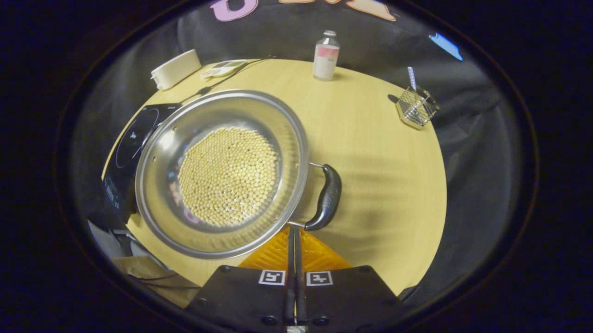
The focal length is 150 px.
how far is it the round pale wooden table near (370, 138) to the small dish near (222, 68)
(in cm) No need to be exact. Write numbers in words.
Answer: fifty-eight centimetres
How far from the camera would you say the small dish near (222, 68) is, in cm? No need to be exact. Write numbers in words.
Answer: thirty-eight centimetres
Guess how far pixel (344, 227) is from the lens. (in cm) No need to be exact. Write numbers in words.
Answer: nineteen centimetres
I want to know how far the round pale wooden table near (370, 138) is from the camera. (in cm) No need to be exact. Write numbers in words.
Answer: twenty-six centimetres
camera to pixel (219, 102) distance pls
(in cm) No need to be exact. Write numbers in words.
Answer: twenty-one centimetres
